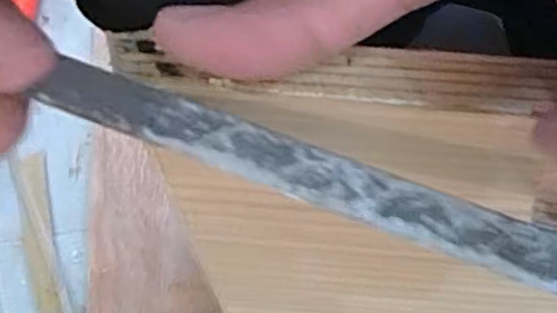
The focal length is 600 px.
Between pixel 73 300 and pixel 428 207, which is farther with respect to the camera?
pixel 73 300

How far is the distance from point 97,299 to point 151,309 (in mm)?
46

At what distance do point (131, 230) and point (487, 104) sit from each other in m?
0.463

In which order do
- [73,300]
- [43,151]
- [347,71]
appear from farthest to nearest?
[43,151]
[73,300]
[347,71]

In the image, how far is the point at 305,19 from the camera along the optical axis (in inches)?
4.57

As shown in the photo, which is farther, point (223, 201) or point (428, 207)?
point (223, 201)

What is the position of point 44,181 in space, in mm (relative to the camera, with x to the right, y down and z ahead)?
(-196, 24, 599)

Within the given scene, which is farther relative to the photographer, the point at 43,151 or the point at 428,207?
the point at 43,151

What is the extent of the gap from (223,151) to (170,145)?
0.034ft

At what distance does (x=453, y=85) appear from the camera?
0.119 m

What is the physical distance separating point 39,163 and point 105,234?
106 millimetres

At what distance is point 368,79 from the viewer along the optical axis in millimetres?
124

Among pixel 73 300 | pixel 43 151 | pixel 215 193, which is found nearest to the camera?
pixel 215 193

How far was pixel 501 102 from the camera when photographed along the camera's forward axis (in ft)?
0.371

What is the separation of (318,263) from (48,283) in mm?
442

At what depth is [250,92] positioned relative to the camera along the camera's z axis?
0.127 m

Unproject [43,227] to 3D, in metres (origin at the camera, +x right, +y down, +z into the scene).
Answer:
(-0.192, 0.062, 0.580)

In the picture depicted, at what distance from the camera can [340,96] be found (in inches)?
4.79

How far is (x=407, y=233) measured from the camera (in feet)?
0.335

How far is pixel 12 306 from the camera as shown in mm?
558

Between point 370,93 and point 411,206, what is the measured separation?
0.091 ft

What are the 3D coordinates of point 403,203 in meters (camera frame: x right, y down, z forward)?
(0.022, 0.008, 0.104)

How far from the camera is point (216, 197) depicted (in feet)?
0.499
